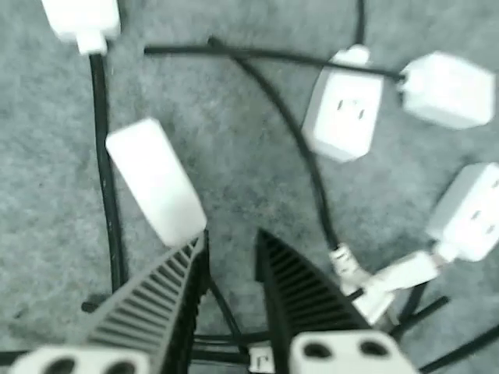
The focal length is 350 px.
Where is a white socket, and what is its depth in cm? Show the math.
Position in the image: (157, 181)
Endpoints: (133, 196), (183, 169)
Apparent size = √((183 - 133)² + (196 - 169)²) = 57 px
True size ≈ 2.3 cm
Depth = focal length × true size / apparent size = 350 × 2.3 / 57 = 14.1 cm
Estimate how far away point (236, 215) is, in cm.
17.1
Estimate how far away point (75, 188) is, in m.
0.155
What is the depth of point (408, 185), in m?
0.191
